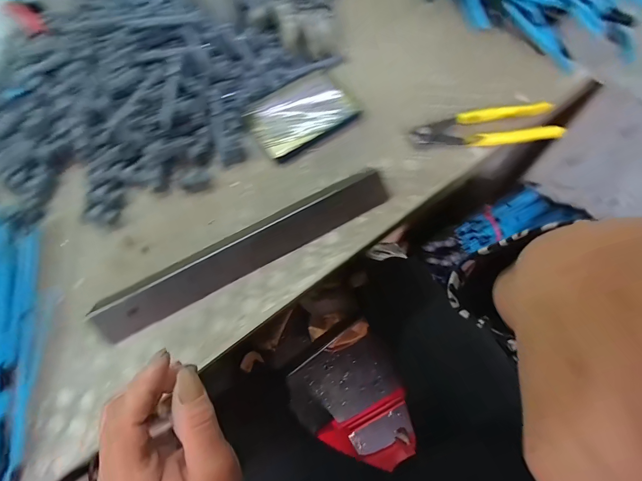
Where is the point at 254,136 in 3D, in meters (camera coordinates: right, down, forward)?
(-0.079, -0.126, 0.388)

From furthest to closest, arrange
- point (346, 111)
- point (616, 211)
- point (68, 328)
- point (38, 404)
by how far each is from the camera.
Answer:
point (616, 211), point (346, 111), point (68, 328), point (38, 404)

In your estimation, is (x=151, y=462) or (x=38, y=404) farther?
(x=38, y=404)

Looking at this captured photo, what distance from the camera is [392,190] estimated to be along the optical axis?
35.7 centimetres

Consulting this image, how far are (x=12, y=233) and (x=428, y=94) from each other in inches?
19.69

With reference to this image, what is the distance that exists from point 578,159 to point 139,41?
0.793 m

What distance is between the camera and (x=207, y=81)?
1.276ft

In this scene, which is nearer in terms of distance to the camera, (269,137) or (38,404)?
(38,404)

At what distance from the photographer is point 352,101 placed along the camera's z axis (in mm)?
406

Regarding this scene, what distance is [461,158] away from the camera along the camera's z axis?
365mm

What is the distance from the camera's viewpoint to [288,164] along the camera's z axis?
0.383 meters

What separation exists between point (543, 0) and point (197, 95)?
0.455 meters

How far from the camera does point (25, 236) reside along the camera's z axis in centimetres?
34.6

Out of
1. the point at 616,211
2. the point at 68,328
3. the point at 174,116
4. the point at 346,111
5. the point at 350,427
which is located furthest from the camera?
the point at 350,427

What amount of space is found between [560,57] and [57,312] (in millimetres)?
641

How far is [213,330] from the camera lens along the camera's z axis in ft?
1.020

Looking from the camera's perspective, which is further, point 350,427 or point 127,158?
point 350,427

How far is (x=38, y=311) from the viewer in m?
0.317

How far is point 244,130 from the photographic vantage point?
0.387 metres

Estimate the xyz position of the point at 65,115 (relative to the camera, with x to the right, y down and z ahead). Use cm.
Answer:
(-29.4, -14.4, 37.1)

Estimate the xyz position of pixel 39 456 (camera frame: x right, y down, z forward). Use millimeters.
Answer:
(-240, 184, 274)

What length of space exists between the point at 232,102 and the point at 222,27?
0.329 ft

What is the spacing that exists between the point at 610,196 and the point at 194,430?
2.686ft
